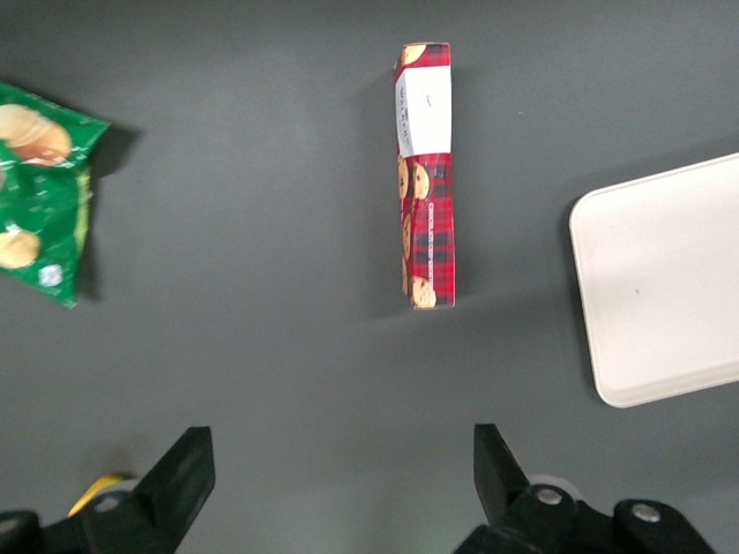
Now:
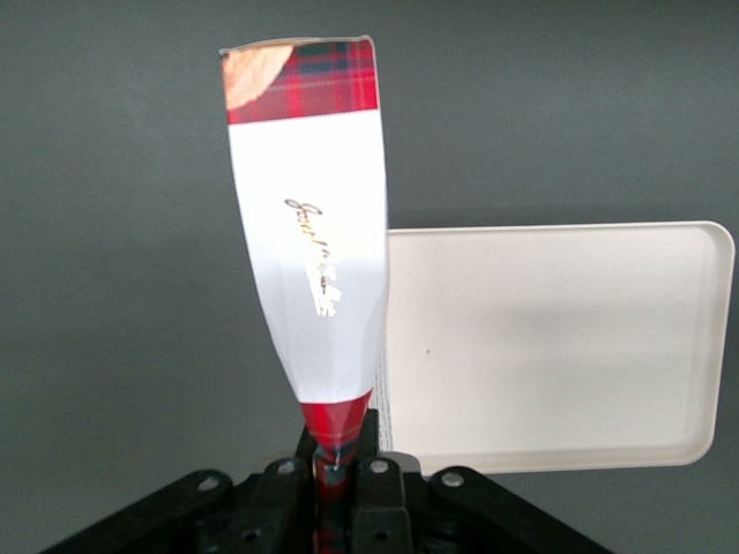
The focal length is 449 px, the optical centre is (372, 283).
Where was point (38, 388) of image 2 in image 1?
[303, 394]
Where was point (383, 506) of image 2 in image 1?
on the gripper
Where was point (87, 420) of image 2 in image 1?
[347, 414]
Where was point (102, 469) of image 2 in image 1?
[365, 452]
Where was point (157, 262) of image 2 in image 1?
[388, 264]
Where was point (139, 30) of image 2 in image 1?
[344, 63]
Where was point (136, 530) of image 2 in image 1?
on the gripper
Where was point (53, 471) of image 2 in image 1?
[325, 461]
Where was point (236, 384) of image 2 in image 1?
[471, 357]
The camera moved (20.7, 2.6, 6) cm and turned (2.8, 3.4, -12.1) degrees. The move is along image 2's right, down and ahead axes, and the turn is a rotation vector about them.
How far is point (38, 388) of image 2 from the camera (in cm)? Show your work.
In image 1: (303, 394)
Lens distortion: small
Corrected for the turn = (303, 394) rotated by (-2.8, -3.4, 12.1) degrees = (250, 399)
Shift in x = 250 - 38 = 212 px
Pixels from centre = 250 - 372 = -122 px
Depth = (focal length * move right - pixels from centre * move ahead) / shift = (449 * 20.7 - (-122) * 6) / 212 = (9294.3 - (-732)) / 212 = 10026.3 / 212 = 47.3 cm
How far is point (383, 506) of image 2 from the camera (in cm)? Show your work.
In image 1: it moves with the camera, so can't triangulate
Estimated depth ~ 9.5 cm
